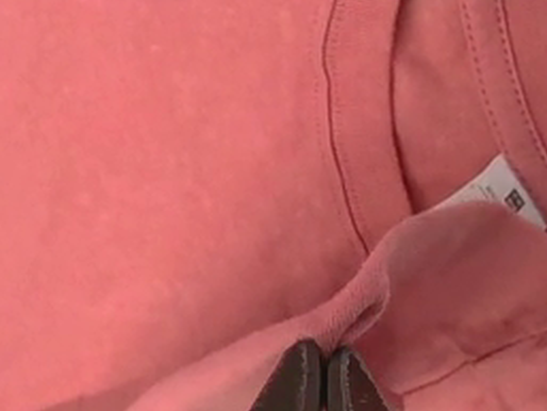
Point 111,309 or the small white neck label near 494,190: which one is nearer the camera? Tell me briefly.
The small white neck label near 494,190 is closest.
If I'm looking through this camera, how far away is the red cloth near 18,56? Tell me briefly.
It's about 11.1 inches away.
Estimate the distance from the camera to point 169,64. Tell me briefly.
Looks like 10.2 inches.
What's the camera depth reading for point 533,271? Tell me briefly.
Roughly 8.5 inches.
depth from camera for point 218,50
Tell me briefly.
9.9 inches, roughly.
Depth estimate for point 326,273, please. Tell me briefly.
Maybe 10.3 inches.
I'm checking: point 167,331 further than 7 inches from the camera?
yes
At what distance from the camera does point 188,130 appear? Tell me briefly.
10.4 inches or so.
